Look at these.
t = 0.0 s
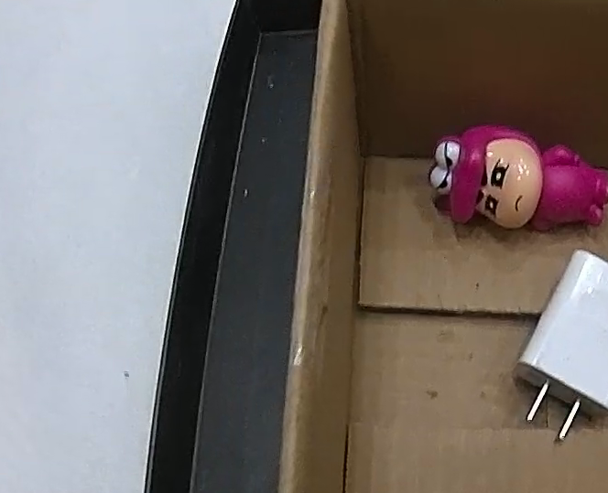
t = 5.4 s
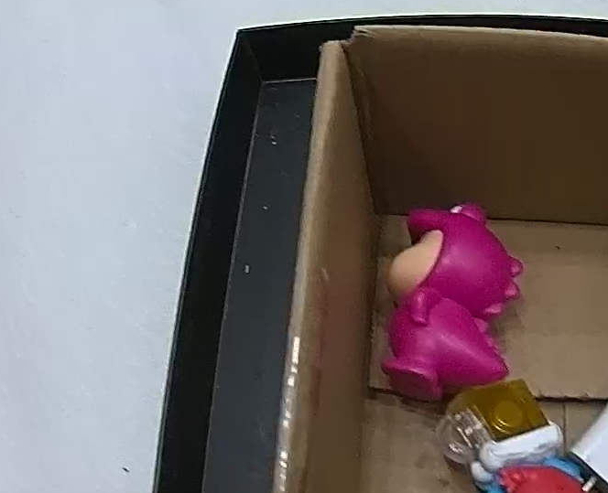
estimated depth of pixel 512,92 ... 18.7 cm
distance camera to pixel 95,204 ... 30.5 cm
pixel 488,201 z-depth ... 23.2 cm
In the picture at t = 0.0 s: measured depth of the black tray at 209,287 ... 25.8 cm
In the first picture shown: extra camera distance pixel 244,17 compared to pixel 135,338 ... 4.5 cm
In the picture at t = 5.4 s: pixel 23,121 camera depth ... 34.9 cm
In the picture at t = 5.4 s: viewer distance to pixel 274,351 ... 24.5 cm
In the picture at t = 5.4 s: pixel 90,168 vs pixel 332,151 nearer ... Pixel 332,151
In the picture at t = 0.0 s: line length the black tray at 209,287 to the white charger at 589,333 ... 13.9 cm
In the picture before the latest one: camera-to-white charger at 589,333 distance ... 20.3 cm
